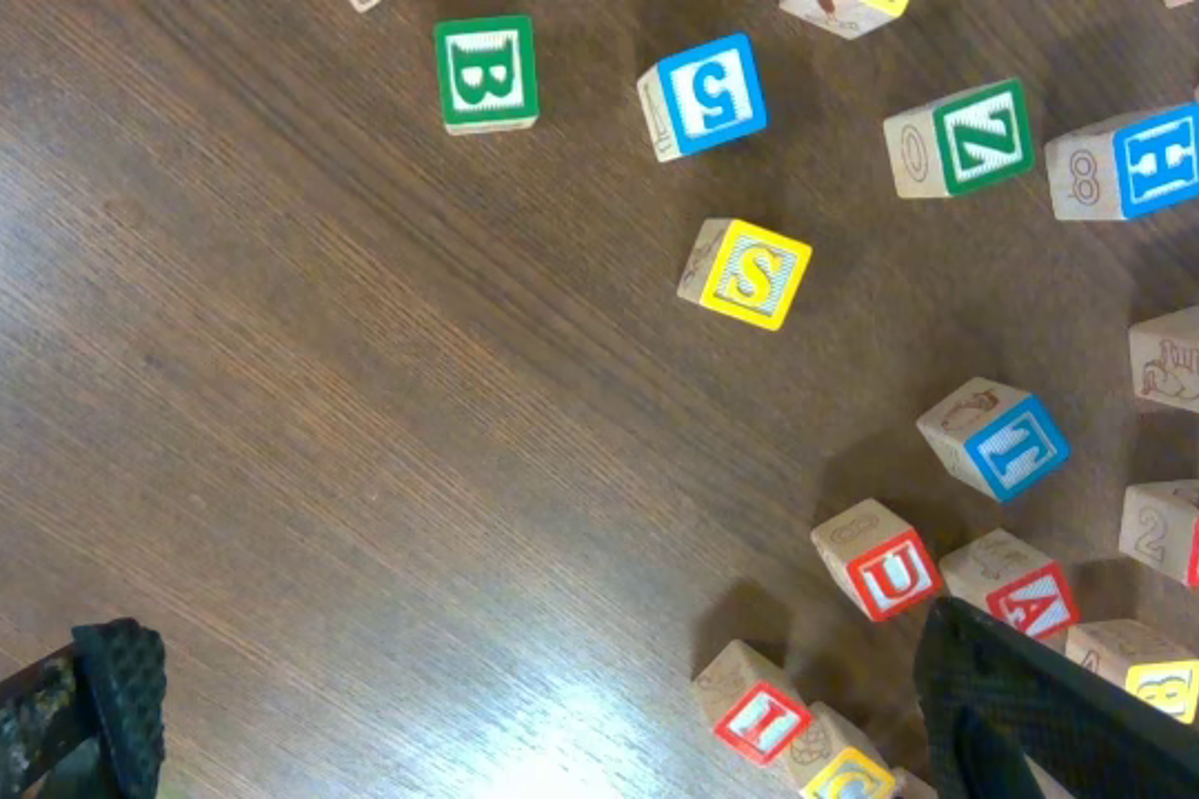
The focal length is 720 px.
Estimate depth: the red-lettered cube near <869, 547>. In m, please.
0.271 meters
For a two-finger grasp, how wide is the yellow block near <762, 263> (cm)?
3.0 centimeters
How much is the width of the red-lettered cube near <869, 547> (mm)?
34 millimeters
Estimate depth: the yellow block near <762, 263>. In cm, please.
24.0 centimeters
